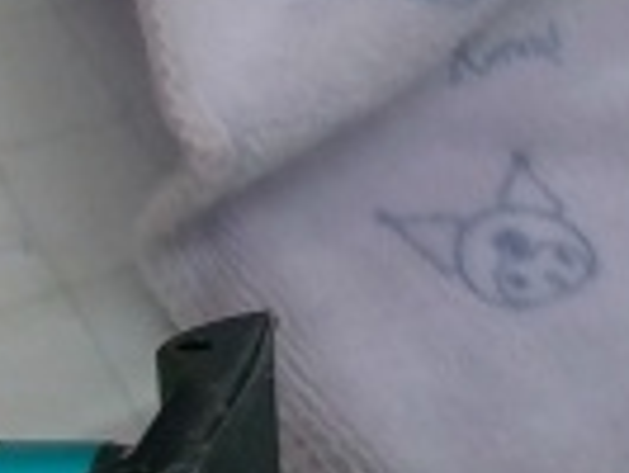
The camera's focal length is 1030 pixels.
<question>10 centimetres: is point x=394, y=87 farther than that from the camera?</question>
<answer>yes</answer>
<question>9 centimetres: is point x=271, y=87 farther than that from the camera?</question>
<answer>yes</answer>
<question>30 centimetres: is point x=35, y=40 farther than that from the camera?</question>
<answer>no</answer>
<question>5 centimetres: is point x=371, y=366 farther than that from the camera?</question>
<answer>yes</answer>
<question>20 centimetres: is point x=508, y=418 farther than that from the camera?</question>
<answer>no</answer>
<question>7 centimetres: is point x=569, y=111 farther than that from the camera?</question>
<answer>yes</answer>
